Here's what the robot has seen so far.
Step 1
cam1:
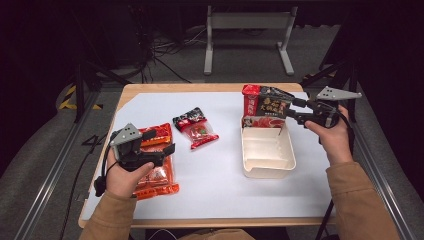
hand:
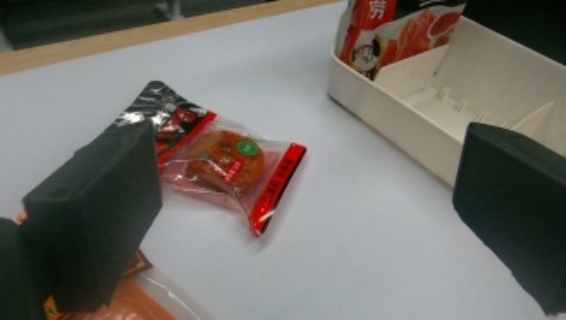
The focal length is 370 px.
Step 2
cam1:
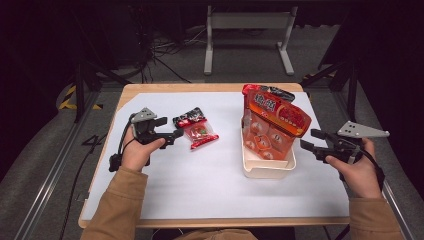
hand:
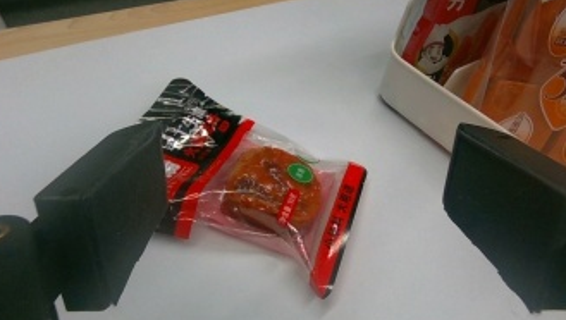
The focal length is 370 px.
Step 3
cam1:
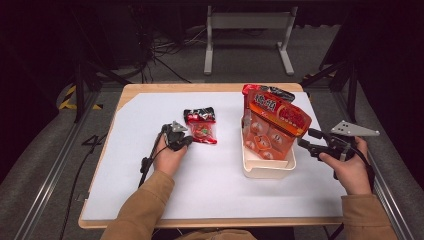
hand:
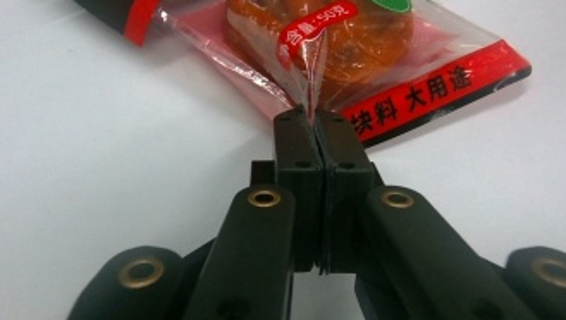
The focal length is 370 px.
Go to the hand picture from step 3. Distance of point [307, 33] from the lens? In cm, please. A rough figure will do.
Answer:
10
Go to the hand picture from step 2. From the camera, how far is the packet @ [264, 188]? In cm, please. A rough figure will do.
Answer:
22
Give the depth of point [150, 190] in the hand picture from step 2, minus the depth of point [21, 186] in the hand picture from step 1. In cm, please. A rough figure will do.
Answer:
-18
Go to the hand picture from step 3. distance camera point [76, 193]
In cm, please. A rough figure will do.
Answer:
11
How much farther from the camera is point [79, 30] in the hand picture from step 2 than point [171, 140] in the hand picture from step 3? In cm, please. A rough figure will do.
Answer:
24
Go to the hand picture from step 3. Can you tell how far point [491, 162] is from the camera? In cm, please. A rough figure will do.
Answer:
12
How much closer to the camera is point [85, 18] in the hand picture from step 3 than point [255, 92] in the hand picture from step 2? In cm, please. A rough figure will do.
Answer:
18
